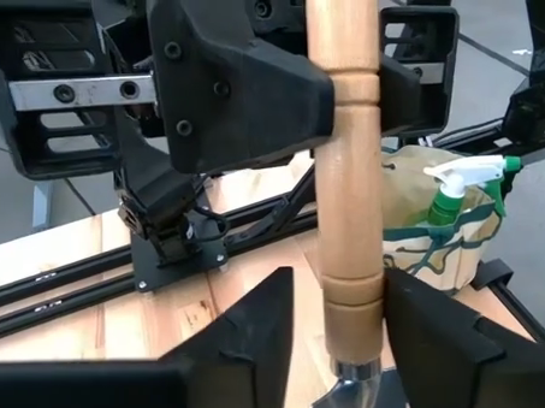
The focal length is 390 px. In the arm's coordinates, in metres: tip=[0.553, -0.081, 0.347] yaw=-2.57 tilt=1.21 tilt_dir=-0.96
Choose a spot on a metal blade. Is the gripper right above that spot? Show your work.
Metal blade: pixel (347, 398)
Where the gripper would land: (341, 288)
Offset right in the picture ≈ -0.001 m
Offset up in the picture ≈ -0.020 m
Picture right, in the arm's axes = (cos(yaw), sin(yaw)) = (cos(-2.57), sin(-2.57)) = (-0.841, -0.541)
Picture up, in the arm's axes = (-sin(yaw), cos(yaw)) = (0.541, -0.841)
Move = offset right × picture right + offset up × picture up = -0.001 × (-0.841, -0.541) + (-0.020) × (0.541, -0.841) = (-0.010, 0.017) m
Goal = tip + move = (0.553, -0.081) + (-0.010, 0.017) = (0.543, -0.064) m
Distance to move = √((-0.010)² + 0.017²) = 0.01972 m
Lined up (within 0.02 m)? 0.01972 < 0.02, so yes
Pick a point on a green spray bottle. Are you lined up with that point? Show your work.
Green spray bottle: pixel (461, 191)
Where the gripper would land: (341, 288)
Offset right in the picture ≈ 0.141 m
Offset up in the picture ≈ 0.274 m
Picture right, in the arm's axes = (cos(yaw), sin(yaw)) = (cos(-2.57), sin(-2.57)) = (-0.841, -0.541)
Picture up, in the arm's axes = (-sin(yaw), cos(yaw)) = (0.541, -0.841)
Move = offset right × picture right + offset up × picture up = 0.141 × (-0.841, -0.541) + 0.274 × (0.541, -0.841) = (0.030, -0.307) m
Goal = tip + move = (0.553, -0.081) + (0.030, -0.307) = (0.583, -0.388) m
Distance to move = √(0.030² + (-0.307)²) = 0.308 m
Lined up (within 0.02 m)? 0.308 ≥ 0.02, so no
